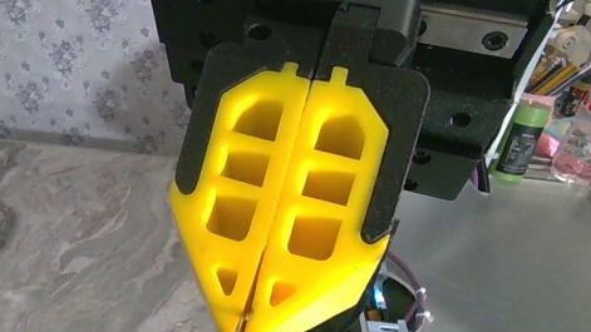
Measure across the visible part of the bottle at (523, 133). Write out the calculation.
Actual size ≈ 11.0 cm
Opposite edges: (504, 178), (537, 103)
Size in the image = sqrt((537 - 504)^2 + (178 - 103)^2) = 82 px
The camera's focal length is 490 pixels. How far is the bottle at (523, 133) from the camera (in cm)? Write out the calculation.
Distance from the camera = focal length * actual size / size in the image = 490 * 11.0 / 82 = 65.7 cm
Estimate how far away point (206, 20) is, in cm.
13.4
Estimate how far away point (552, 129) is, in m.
0.83
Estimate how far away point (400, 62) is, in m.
0.11
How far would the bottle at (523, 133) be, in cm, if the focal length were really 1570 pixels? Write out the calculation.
Distance from the camera = focal length * actual size / size in the image = 1570 * 11.0 / 82 = 210.6 cm
